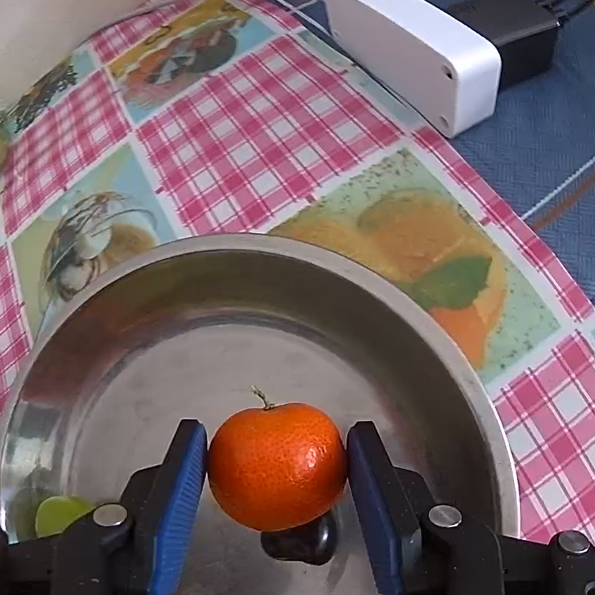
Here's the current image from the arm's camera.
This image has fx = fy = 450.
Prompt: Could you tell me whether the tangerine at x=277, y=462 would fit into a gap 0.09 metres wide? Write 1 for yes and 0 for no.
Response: 1

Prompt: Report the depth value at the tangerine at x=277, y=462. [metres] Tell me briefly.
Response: 0.105 metres from the camera.

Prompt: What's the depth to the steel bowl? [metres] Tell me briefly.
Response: Depth: 0.208 metres.

